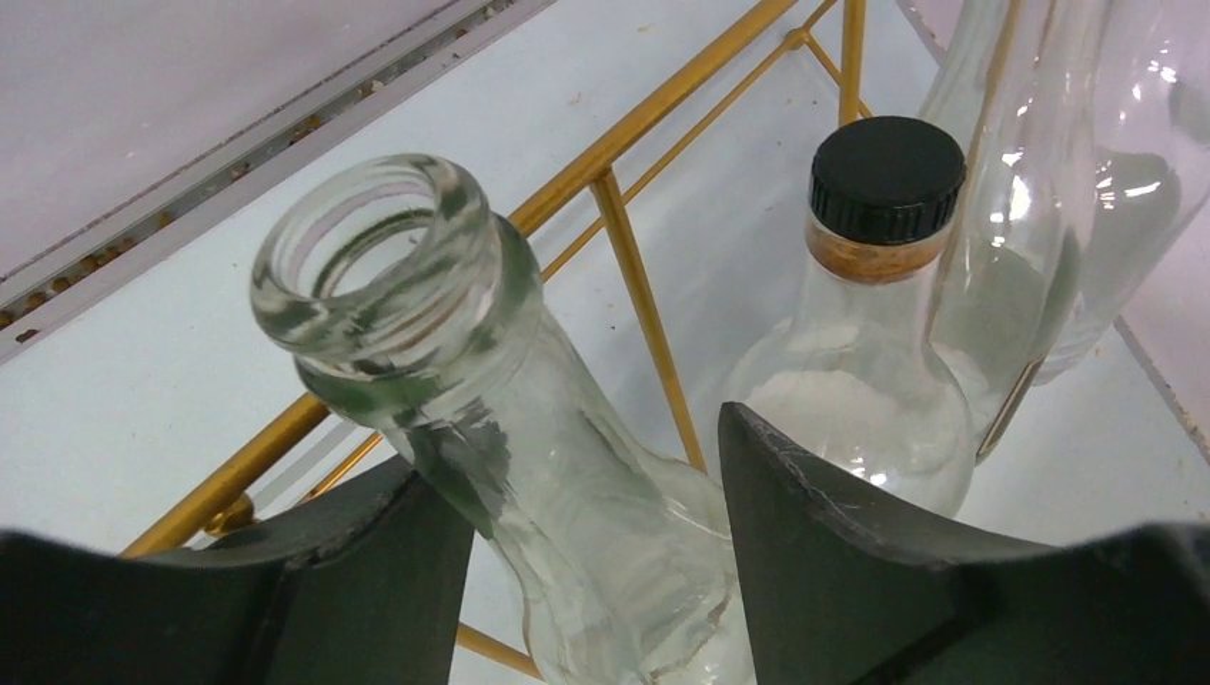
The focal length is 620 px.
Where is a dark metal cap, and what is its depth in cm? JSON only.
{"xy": [888, 167], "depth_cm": 11.2}
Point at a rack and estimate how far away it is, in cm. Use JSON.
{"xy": [211, 510], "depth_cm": 8.4}
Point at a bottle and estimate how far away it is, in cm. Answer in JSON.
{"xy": [397, 284], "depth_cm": 6.8}
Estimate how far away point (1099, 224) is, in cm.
26.3
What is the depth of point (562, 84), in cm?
33.0
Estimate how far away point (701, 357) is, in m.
0.34
